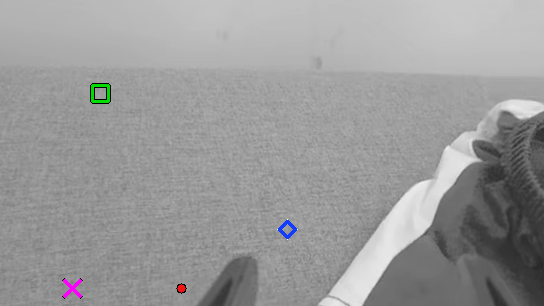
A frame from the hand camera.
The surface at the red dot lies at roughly 18.3 centimetres from the camera.
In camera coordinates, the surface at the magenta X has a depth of 18.1 centimetres.
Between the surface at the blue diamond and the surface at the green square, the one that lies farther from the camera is the surface at the green square.
